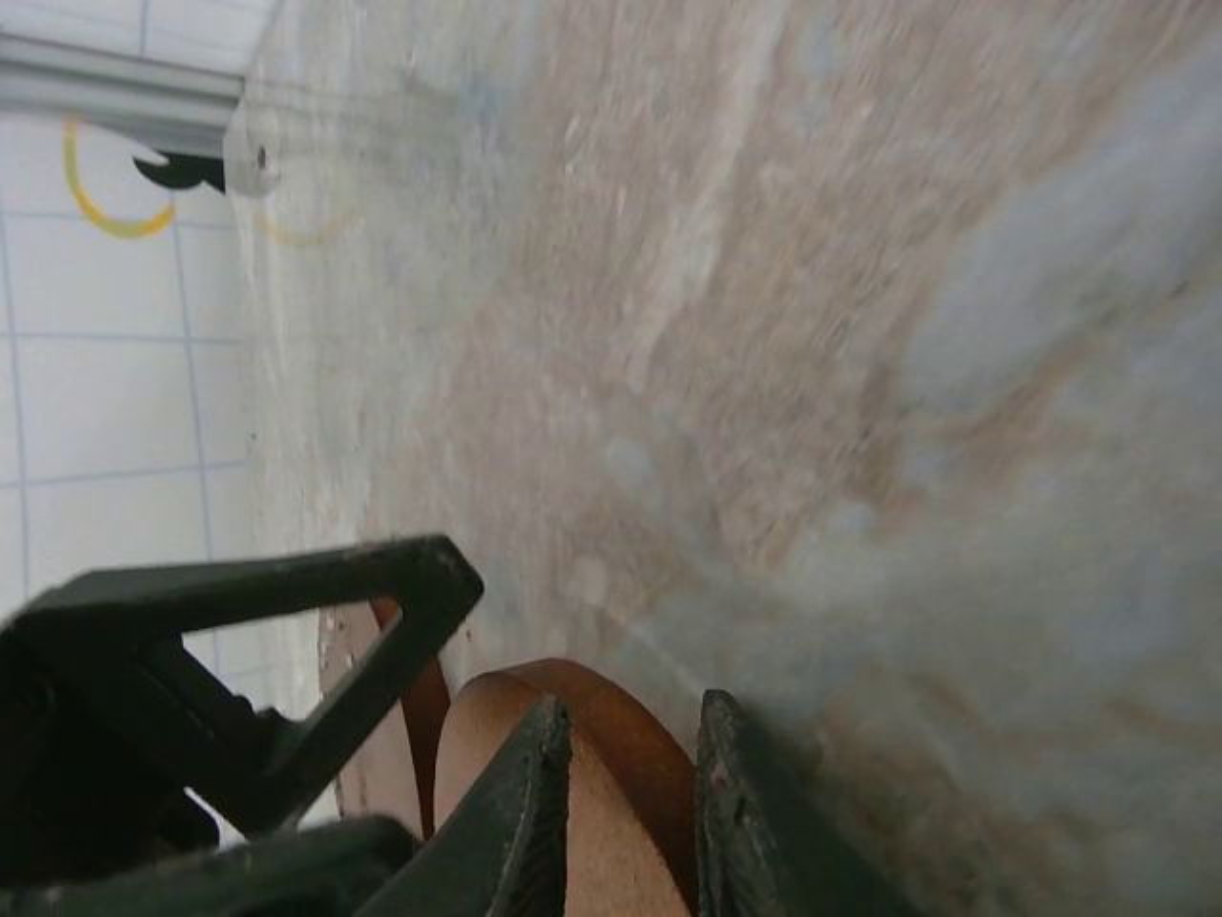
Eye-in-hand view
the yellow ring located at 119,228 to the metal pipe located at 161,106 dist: 3.2 inches
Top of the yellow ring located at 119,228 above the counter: 3.1 inches
